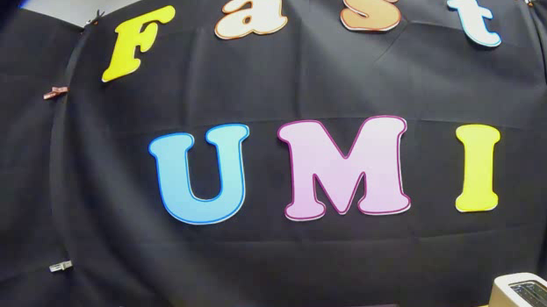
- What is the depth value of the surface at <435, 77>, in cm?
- 78.4 cm
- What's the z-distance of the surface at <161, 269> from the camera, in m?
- 0.837 m
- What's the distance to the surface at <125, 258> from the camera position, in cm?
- 85.0 cm
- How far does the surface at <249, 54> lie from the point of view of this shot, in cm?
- 88.3 cm
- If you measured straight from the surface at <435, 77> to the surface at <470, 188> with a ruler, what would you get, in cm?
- 42.3 cm
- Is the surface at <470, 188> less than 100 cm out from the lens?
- yep
